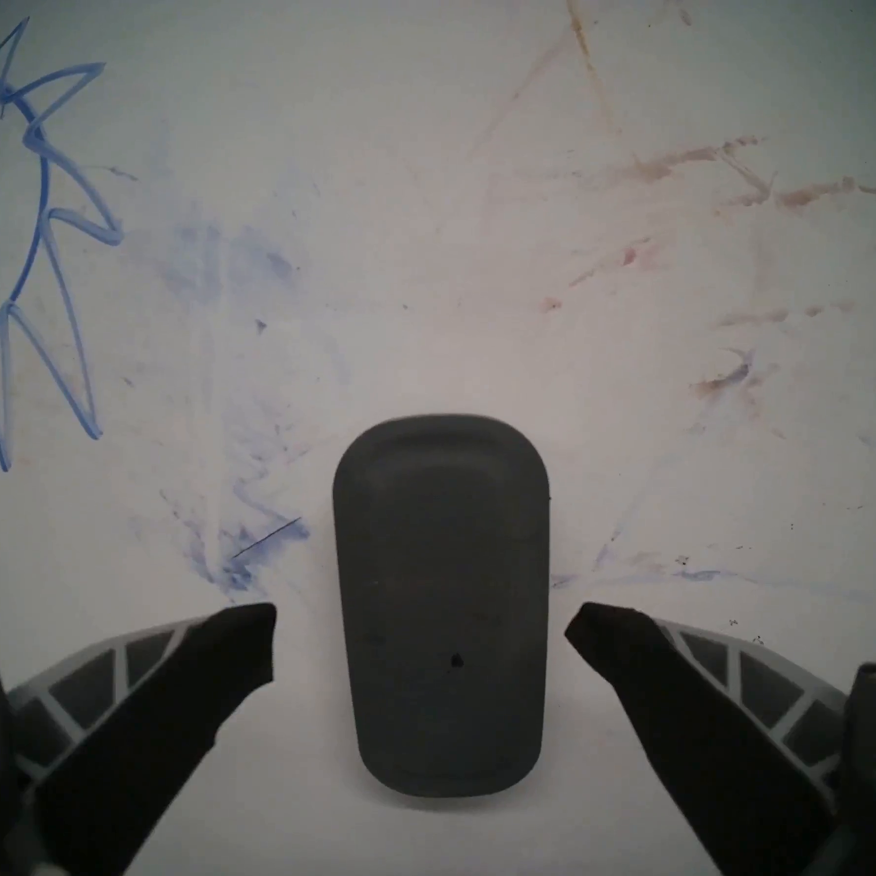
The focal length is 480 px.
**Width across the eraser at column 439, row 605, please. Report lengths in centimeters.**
Maybe 5.9 cm.

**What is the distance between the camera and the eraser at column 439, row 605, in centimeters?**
I'd say 13.2 cm.

